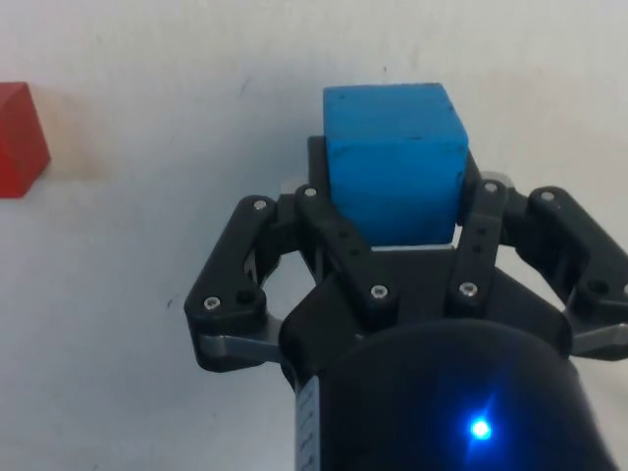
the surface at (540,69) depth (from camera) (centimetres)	35
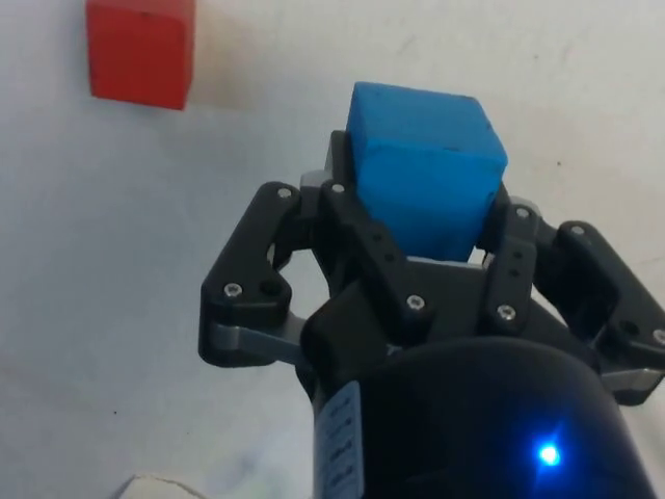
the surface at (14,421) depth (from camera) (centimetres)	55
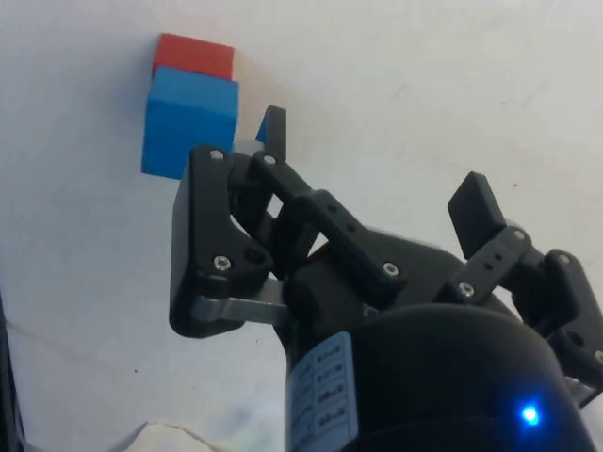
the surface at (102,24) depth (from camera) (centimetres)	38
